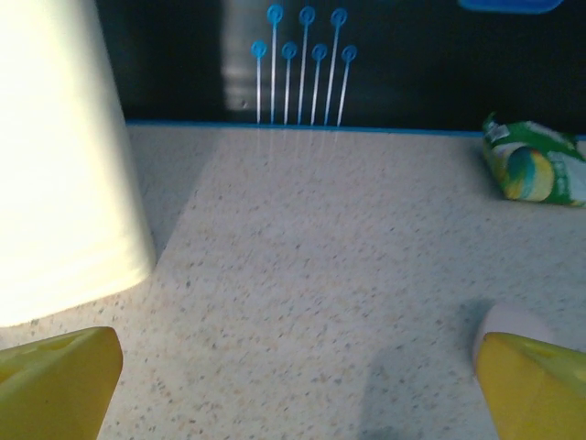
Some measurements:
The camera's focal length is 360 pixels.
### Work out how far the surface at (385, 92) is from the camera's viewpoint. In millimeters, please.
That's 473 mm.

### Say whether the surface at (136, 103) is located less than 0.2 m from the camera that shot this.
No.

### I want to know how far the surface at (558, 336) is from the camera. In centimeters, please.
25.8 cm.

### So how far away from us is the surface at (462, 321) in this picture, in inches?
About 10.4 in.

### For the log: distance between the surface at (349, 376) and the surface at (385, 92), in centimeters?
My estimate is 37.5 cm.

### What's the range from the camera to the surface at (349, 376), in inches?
Looks like 9.0 in.

